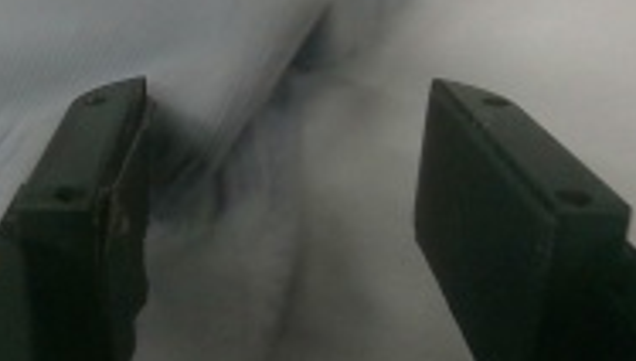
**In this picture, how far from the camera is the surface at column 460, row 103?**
About 9.5 cm.

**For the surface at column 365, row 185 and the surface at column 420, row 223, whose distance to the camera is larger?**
That would be the surface at column 365, row 185.

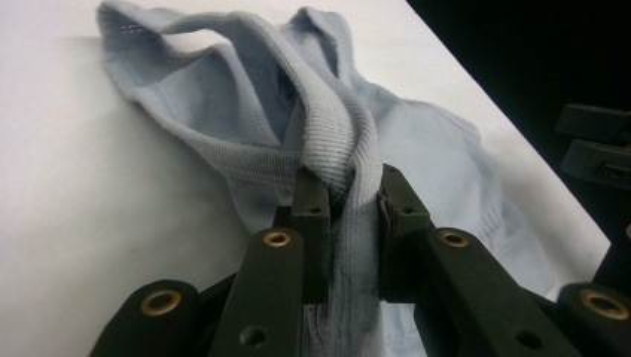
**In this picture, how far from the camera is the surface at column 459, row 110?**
About 36.4 cm.

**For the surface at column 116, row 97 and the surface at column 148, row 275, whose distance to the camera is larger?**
That would be the surface at column 116, row 97.

